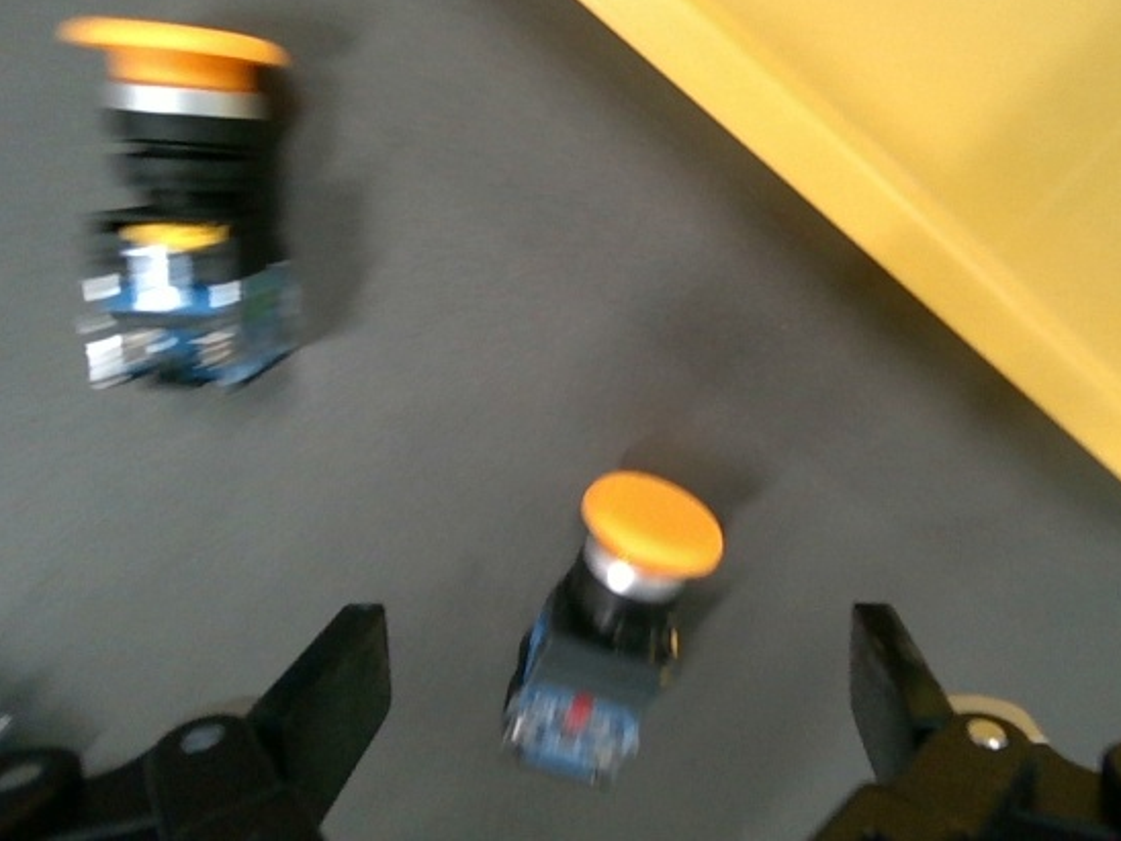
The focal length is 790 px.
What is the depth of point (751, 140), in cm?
17.4
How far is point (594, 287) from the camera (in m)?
0.210
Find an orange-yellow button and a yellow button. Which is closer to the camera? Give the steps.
Orange-yellow button: at (148, 52), depth ≈ 16.0 cm
Yellow button: at (643, 518), depth ≈ 20.8 cm
Comparison: 16.0 < 20.8
Answer: orange-yellow button
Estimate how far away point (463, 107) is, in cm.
19.6
